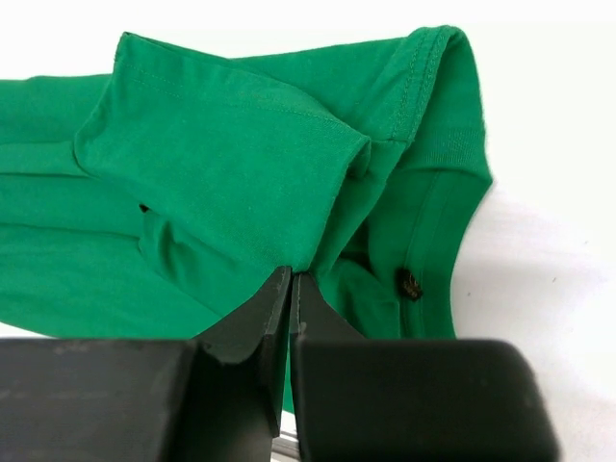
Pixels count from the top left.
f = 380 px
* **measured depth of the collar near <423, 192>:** 0.187 meters.
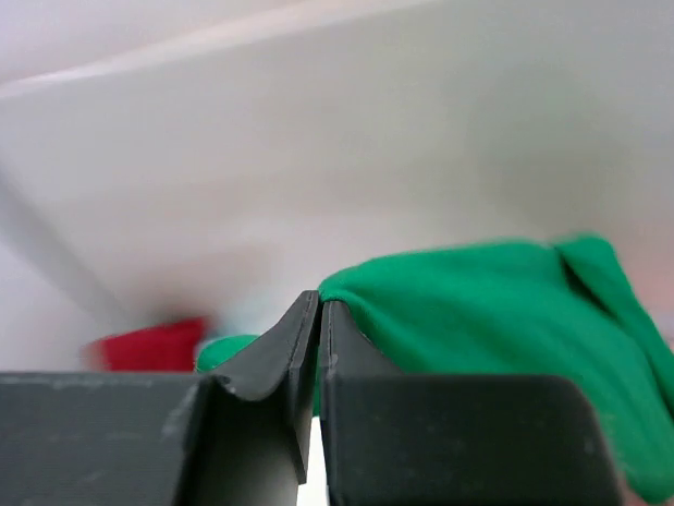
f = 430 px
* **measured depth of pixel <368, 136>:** 0.452 meters.
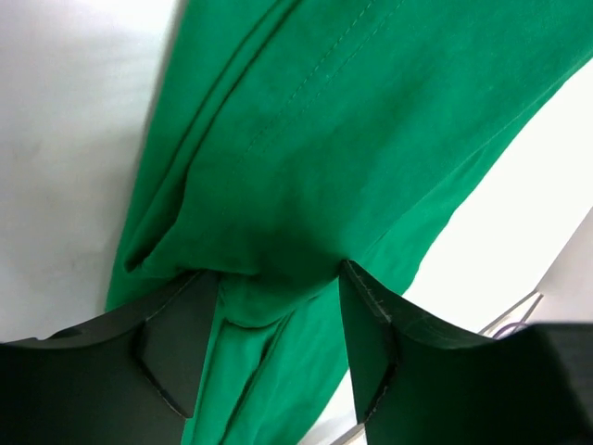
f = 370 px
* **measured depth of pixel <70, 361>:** 0.053 meters.
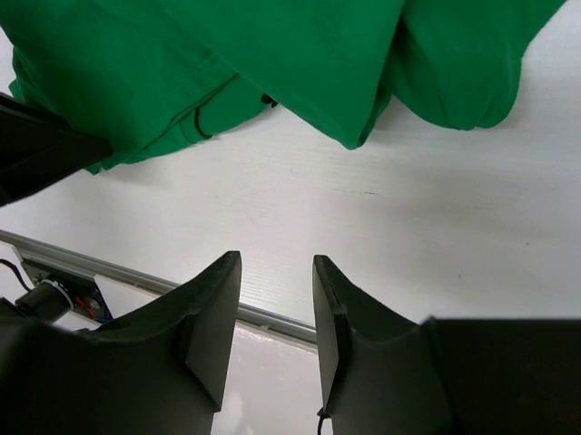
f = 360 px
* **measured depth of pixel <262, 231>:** 0.323 meters.
